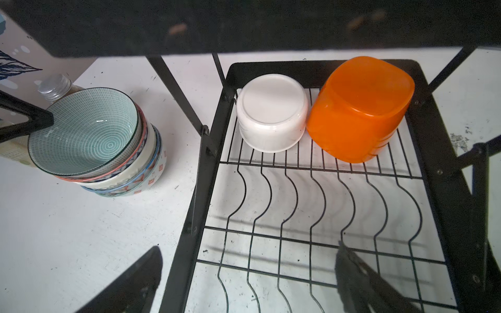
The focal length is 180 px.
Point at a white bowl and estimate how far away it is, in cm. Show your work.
Position in the image: (274, 101)
Edge pixels: (272, 74), (272, 152)
Apparent span = 152 - 74 = 78 px
Physical span ~ 11.0 cm
Depth = focal length * physical span / apparent span = 180 * 11.0 / 78 = 25.4 cm
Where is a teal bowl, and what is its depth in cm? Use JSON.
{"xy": [82, 147], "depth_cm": 24.1}
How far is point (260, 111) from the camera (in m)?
0.239
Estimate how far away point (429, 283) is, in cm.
19.2
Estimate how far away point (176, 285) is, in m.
0.182
